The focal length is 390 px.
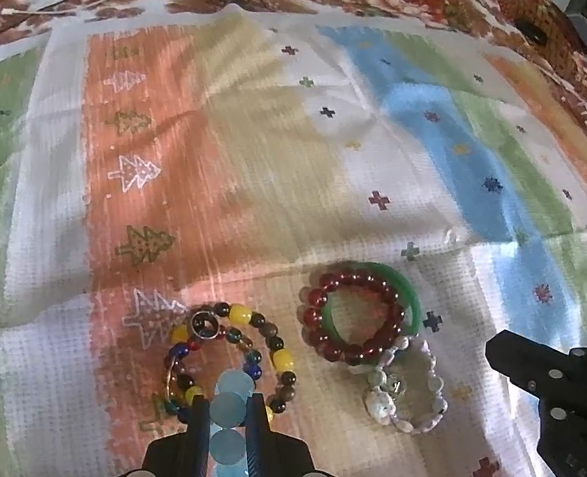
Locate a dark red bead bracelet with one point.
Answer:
(356, 313)

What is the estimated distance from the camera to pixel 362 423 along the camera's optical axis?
0.220 metres

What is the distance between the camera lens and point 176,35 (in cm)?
42.3

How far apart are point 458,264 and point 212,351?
19.9 centimetres

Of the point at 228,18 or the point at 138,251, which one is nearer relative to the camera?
the point at 138,251

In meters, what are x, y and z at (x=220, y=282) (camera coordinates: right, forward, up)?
(-0.046, 0.243, -0.028)

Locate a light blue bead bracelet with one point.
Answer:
(230, 389)

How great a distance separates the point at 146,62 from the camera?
0.379 m

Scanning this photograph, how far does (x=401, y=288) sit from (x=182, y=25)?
41.7 cm

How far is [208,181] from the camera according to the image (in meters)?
0.298

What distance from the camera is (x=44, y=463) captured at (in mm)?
157

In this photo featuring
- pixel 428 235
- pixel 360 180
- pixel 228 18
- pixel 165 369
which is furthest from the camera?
pixel 228 18

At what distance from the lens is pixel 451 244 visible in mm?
301

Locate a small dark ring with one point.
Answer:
[205, 326]

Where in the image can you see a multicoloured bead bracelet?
(277, 348)

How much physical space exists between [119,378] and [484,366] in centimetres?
25.2

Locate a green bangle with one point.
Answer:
[407, 290]

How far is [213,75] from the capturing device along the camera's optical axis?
1.253 ft

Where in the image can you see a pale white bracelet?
[407,400]

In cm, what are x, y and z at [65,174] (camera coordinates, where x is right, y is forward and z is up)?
(-18.0, 27.6, 5.9)

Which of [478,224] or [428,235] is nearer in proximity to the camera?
[428,235]

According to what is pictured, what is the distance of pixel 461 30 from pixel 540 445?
2.597 ft

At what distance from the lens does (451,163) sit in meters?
0.377
